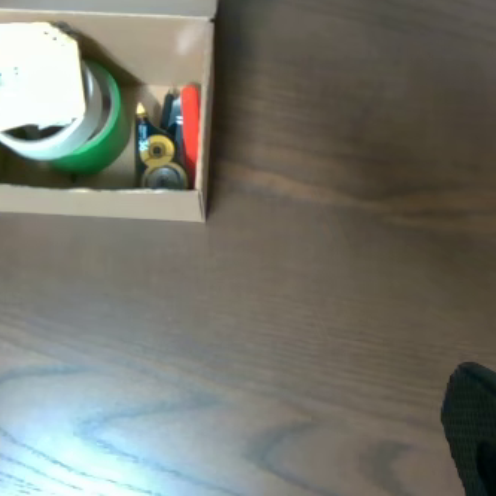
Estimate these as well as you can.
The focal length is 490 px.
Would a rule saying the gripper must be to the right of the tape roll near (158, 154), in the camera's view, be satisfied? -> yes
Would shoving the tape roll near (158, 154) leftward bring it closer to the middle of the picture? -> no
